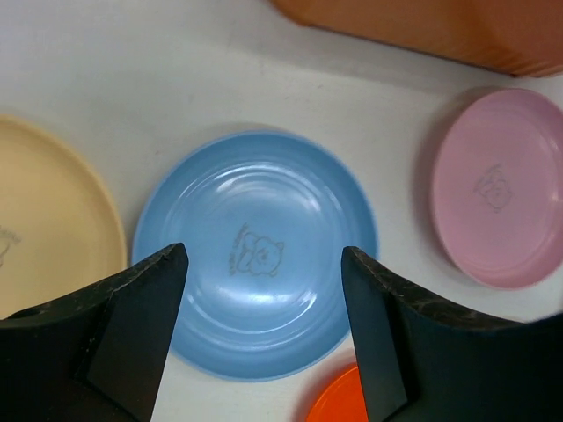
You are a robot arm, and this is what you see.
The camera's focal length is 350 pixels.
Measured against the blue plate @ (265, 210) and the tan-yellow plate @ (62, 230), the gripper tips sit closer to the blue plate.
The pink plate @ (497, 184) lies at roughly 359 millimetres from the camera.
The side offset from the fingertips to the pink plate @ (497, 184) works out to 238 millimetres right.
